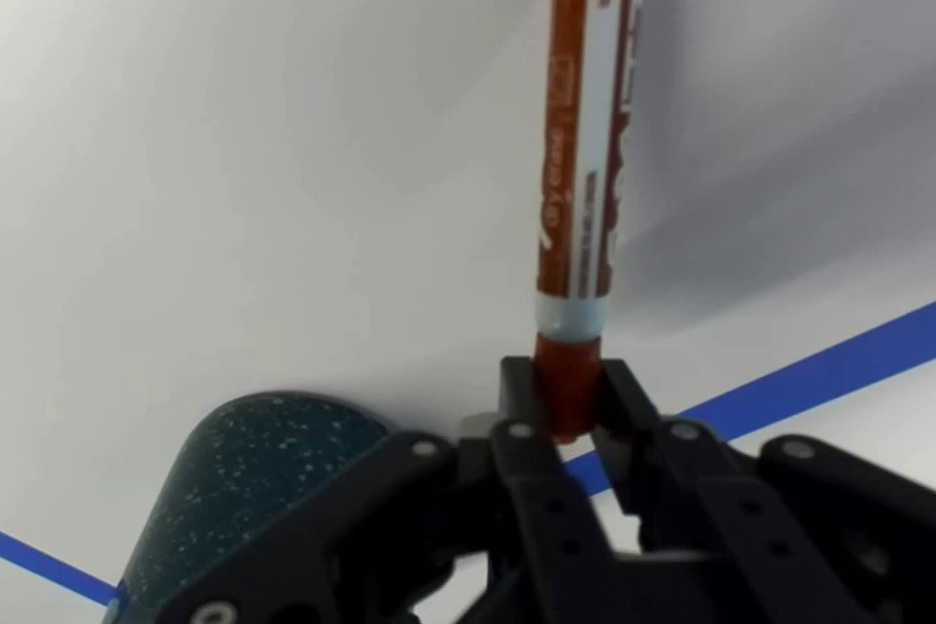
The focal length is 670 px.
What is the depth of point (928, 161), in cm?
16.9
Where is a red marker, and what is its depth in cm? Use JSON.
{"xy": [569, 351], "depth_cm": 15.6}
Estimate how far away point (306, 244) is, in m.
0.199
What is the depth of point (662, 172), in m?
0.176
